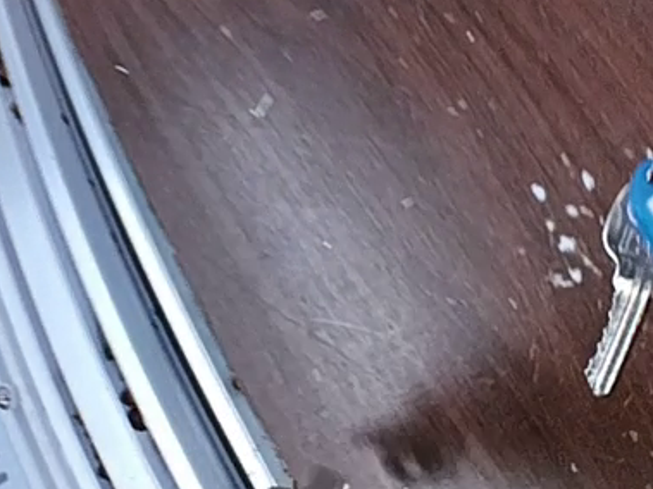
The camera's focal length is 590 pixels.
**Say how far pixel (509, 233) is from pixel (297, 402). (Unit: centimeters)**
7.7 cm.

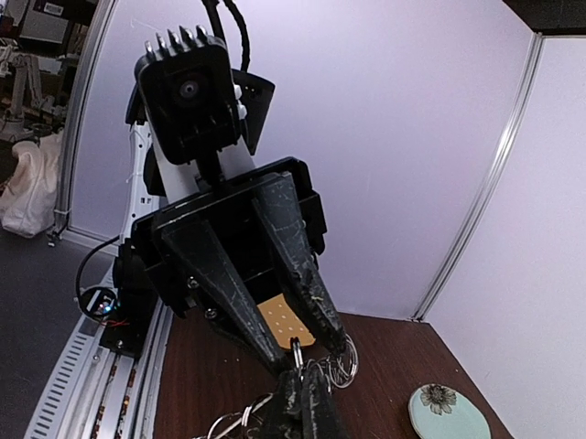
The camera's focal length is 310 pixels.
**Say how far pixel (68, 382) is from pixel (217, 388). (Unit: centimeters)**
22.2 cm.

